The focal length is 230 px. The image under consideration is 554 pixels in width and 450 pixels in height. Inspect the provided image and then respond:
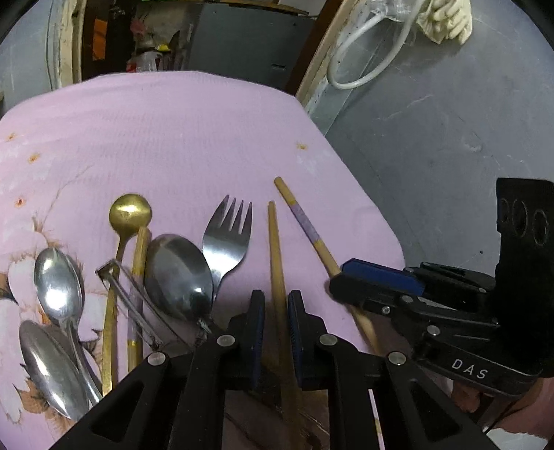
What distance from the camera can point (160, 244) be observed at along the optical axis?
0.12 meters

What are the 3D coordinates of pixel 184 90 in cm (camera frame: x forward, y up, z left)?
(20.8, 15.4, 10.3)

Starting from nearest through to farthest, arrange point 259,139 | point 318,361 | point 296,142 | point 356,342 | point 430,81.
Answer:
point 318,361 < point 356,342 < point 259,139 < point 296,142 < point 430,81

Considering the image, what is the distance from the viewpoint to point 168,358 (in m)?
0.06

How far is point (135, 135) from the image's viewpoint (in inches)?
6.12

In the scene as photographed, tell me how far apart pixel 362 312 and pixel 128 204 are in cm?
16.6

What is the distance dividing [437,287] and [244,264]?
135 mm

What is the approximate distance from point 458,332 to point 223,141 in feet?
0.71

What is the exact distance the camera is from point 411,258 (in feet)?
1.70

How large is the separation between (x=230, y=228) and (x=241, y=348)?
7.7 centimetres

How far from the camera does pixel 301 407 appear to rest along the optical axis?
9.0 centimetres

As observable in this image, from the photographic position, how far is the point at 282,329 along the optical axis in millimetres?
111

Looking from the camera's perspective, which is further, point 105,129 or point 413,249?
point 413,249

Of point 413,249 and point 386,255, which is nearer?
point 386,255

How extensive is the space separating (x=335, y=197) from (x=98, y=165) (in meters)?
0.20

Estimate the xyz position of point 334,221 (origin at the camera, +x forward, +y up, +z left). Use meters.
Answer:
(0.180, 0.003, -0.046)

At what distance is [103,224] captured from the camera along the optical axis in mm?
112

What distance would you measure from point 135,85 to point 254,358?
0.28m

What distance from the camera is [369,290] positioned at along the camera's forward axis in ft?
0.39

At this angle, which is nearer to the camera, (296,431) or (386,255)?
(296,431)

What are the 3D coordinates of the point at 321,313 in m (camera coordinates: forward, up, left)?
(0.130, -0.054, -0.028)

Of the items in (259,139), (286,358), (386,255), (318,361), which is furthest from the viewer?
(259,139)

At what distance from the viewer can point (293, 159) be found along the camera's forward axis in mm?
209
